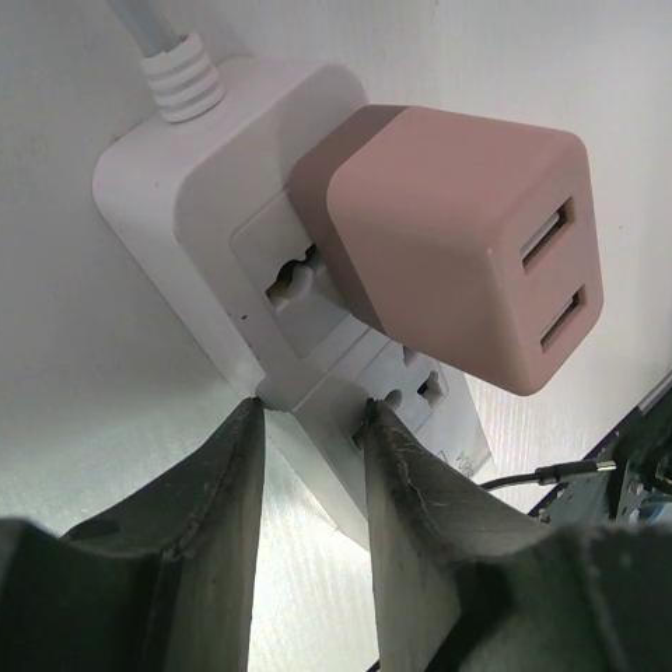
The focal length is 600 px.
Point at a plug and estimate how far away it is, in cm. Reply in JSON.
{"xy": [441, 196], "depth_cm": 8.5}
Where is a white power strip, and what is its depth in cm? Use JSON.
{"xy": [191, 178], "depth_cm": 9.5}
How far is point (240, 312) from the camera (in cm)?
10.9
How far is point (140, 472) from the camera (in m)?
0.15
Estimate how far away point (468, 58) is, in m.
0.18
